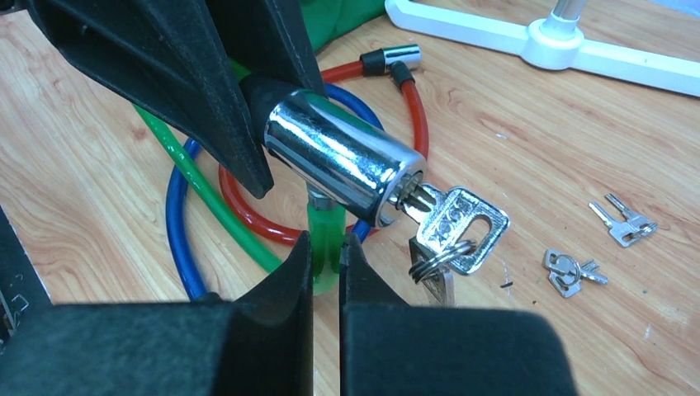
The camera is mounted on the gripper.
Straight-line distance, gripper fingertips to the chrome cylinder at x=346, y=157?
Answer:
~7.2 centimetres
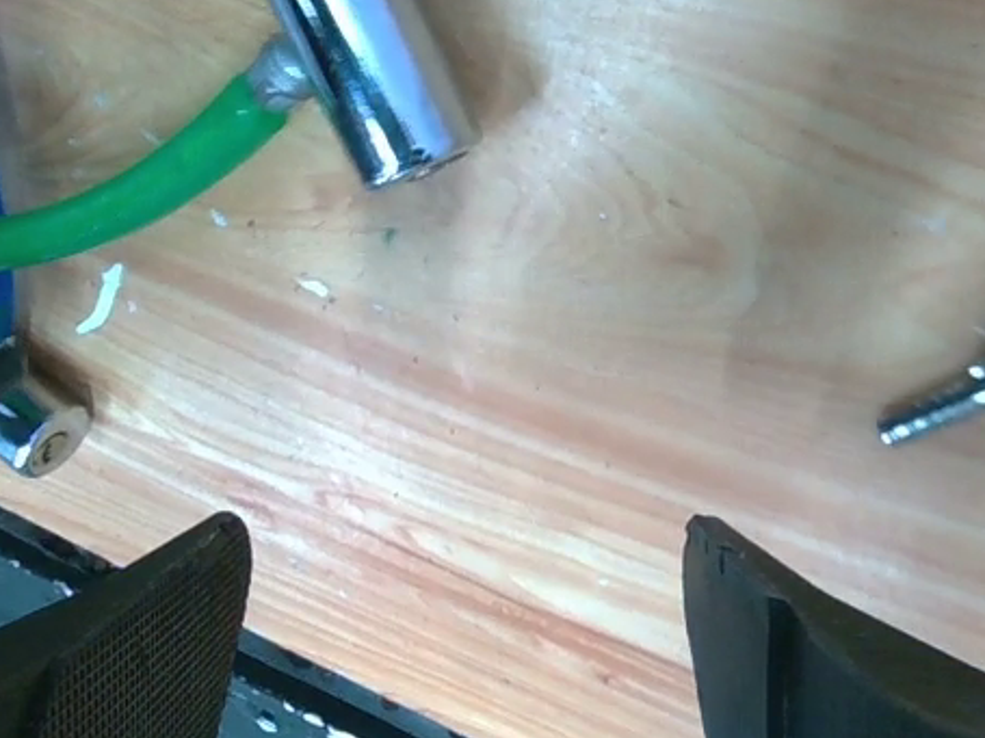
Straight-line distance, gripper fingertips to the cylinder at x=349, y=16?
Answer:
~8.2 centimetres
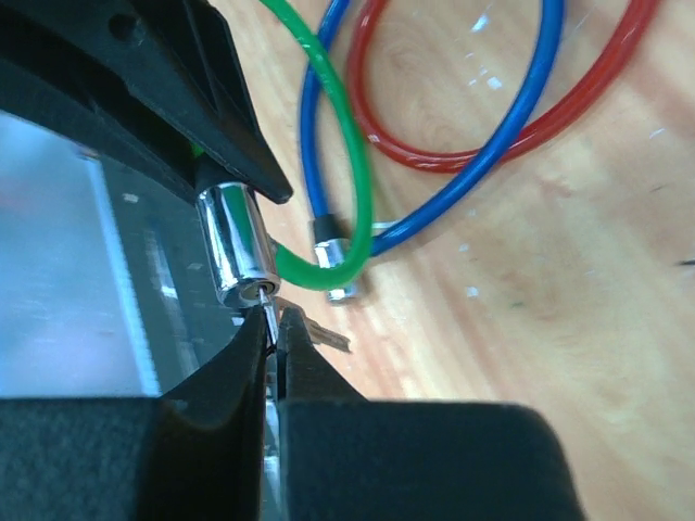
Straight-line distance, gripper fingertips to the chrome cylinder at x=242, y=263?
Answer:
~2.1 centimetres
